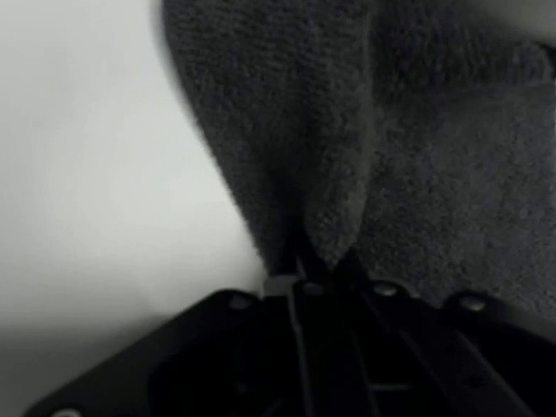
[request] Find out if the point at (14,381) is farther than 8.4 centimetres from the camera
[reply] Yes
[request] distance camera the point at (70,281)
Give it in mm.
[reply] 158 millimetres
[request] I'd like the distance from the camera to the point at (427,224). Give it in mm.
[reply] 183 millimetres
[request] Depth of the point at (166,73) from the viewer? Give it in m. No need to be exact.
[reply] 0.18 metres
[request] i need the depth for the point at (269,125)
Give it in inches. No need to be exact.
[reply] 7 inches
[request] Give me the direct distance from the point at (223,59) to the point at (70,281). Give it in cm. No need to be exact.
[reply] 9 centimetres
